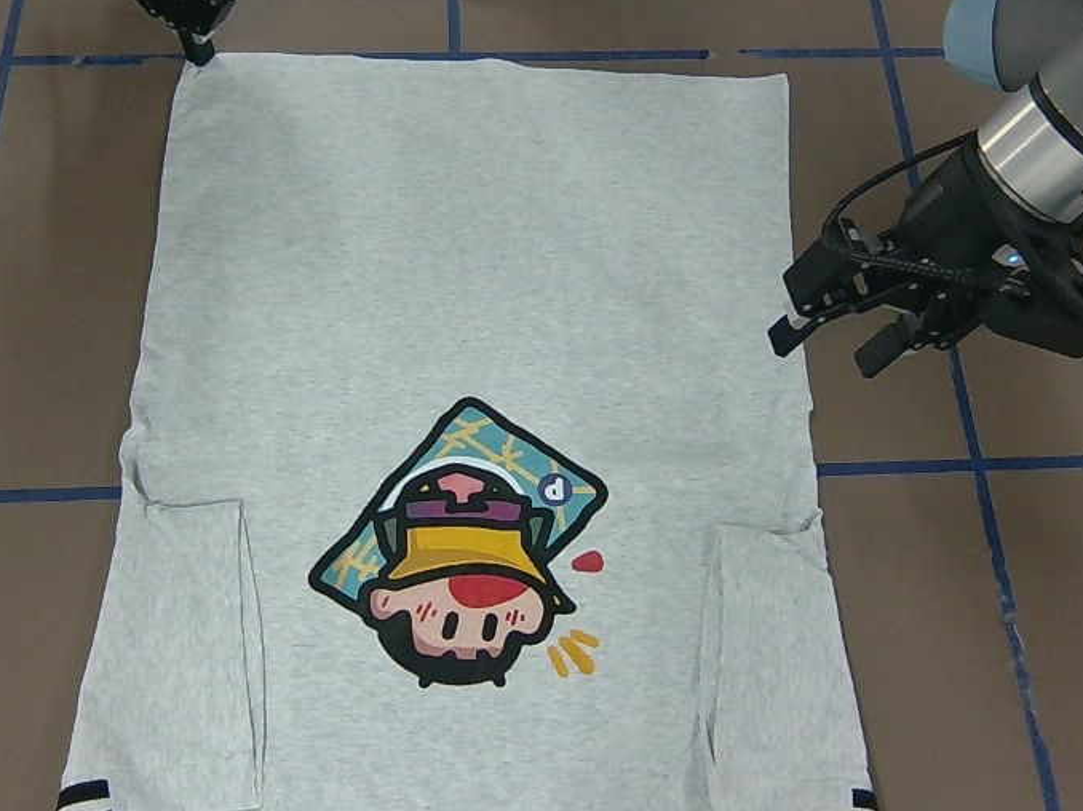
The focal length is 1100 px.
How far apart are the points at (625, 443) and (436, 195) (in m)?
0.267
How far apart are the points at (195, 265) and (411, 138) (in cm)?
21.3
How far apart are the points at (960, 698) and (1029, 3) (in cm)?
47.3
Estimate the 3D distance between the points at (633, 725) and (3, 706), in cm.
43.1
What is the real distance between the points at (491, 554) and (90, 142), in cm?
49.2
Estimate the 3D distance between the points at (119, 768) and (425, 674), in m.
0.207
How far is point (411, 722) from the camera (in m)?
0.760
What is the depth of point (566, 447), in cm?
84.3
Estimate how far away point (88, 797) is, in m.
0.705
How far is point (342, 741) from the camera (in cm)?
75.0
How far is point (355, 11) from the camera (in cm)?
101.6
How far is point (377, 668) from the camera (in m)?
0.773
